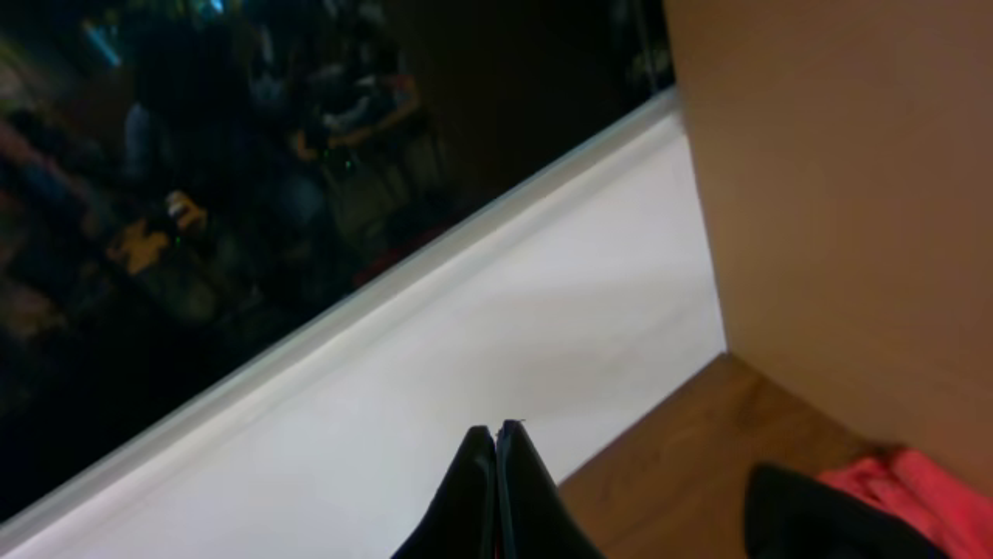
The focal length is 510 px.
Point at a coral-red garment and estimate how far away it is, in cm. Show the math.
Pixel: (902, 483)
Edge pixels: (905, 519), (936, 465)
Apparent size = √((936 − 905)² + (519 − 465)²) = 62 px
Physical size ≈ 5.8 cm
Depth = focal length × physical size / apparent size = 510 × 5.8 / 62 = 47.7 cm
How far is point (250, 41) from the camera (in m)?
0.958
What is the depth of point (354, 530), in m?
0.525
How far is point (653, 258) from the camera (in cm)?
56.8
